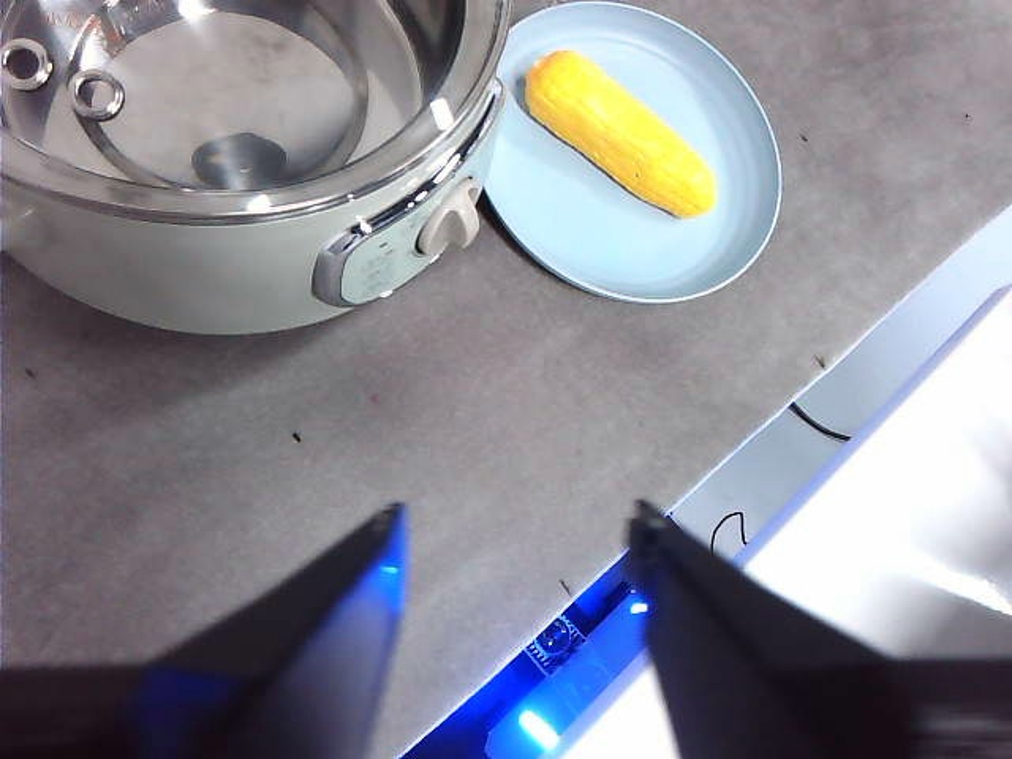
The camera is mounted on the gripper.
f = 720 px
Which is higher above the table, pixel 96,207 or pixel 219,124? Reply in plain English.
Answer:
It's pixel 96,207.
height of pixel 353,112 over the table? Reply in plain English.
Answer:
It's 3 cm up.
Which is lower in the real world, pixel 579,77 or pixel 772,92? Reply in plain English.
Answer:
It's pixel 772,92.
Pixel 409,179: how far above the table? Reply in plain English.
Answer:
Its height is 12 cm.
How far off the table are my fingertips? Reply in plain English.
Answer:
The drop is 24 cm.
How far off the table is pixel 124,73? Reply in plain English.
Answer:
It's 3 cm up.
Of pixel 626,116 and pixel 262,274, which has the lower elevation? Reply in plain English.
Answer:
Pixel 626,116 is lower.
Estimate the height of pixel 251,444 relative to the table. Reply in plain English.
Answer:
Its height is 0 cm.
